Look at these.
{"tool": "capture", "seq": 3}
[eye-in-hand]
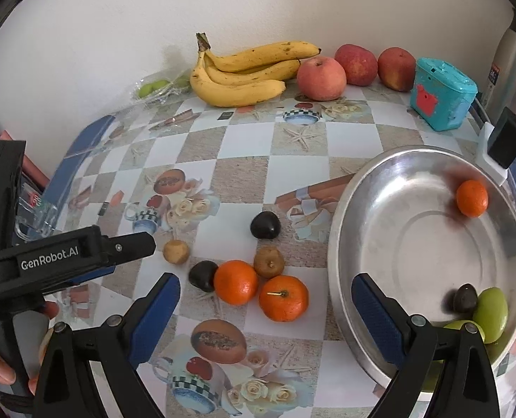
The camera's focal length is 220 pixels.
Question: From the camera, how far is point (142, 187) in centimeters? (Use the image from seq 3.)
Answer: 28.0

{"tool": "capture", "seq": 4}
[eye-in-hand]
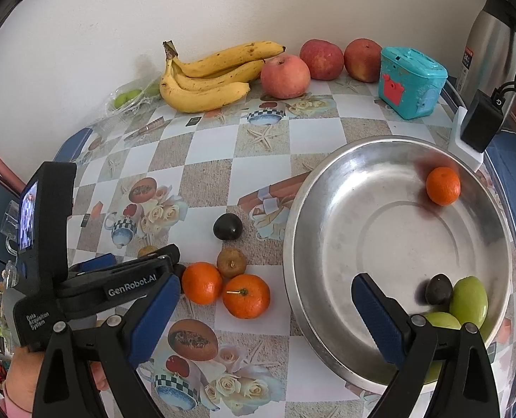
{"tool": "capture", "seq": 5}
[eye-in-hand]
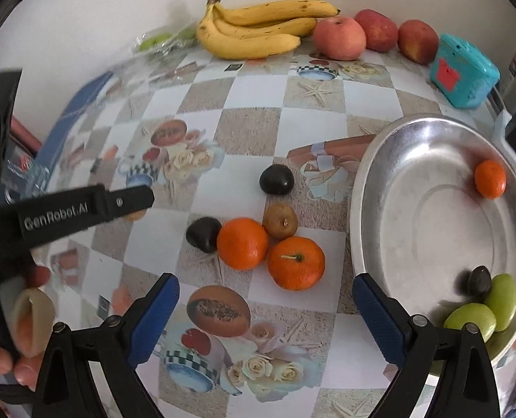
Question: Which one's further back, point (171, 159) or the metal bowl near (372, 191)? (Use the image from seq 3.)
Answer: point (171, 159)

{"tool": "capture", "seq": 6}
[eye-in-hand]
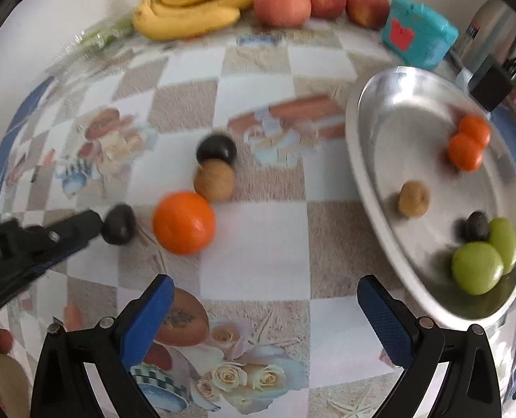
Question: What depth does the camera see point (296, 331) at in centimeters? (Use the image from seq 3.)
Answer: 15.3

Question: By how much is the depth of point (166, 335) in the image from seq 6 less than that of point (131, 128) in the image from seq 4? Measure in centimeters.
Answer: 25.5

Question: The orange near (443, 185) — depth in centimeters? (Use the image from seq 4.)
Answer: 14.8

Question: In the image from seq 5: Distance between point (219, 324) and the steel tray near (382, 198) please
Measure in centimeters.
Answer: 16.3

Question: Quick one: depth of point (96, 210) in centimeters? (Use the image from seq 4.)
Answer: 28.0

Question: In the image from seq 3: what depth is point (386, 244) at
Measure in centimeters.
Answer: 16.7

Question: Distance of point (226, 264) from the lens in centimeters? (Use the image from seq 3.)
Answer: 16.7

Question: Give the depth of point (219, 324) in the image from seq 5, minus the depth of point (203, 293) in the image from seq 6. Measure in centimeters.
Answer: 2.5

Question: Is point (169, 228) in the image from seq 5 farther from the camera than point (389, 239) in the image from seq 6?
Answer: yes

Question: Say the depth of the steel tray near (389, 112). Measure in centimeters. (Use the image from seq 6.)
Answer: 15.2

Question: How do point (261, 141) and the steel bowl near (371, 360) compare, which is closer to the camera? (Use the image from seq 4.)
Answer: steel bowl near (371, 360)

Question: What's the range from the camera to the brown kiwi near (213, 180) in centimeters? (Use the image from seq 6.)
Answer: 12.0

